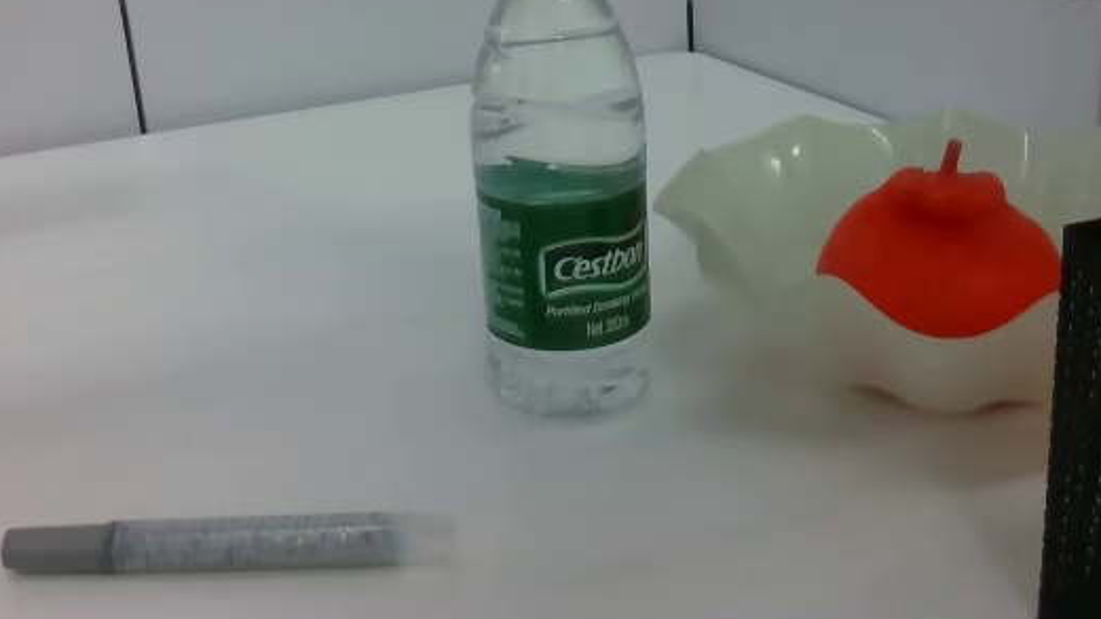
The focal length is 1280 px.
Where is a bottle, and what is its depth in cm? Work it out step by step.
Location: (563, 182)
Edge pixels: (473, 158), (646, 153)
Size in the image = √((646 - 473)² + (158 - 153)²) = 173 px
Real size ≈ 5.8 cm
Depth = focal length × real size / size in the image = 1280 × 5.8 / 173 = 42.9 cm
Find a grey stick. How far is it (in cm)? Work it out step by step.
Location: (212, 544)
Edge pixels: (0, 552), (450, 538)
Size in the image = √((450 - 0)² + (552 - 538)²) = 450 px
Real size ≈ 12.8 cm
Depth = focal length × real size / size in the image = 1280 × 12.8 / 450 = 36.4 cm
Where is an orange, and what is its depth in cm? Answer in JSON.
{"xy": [943, 252], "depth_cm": 44.0}
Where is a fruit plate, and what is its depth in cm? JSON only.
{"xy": [780, 220], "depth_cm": 55.0}
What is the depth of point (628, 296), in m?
0.435
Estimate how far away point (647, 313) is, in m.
0.450
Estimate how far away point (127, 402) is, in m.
0.474
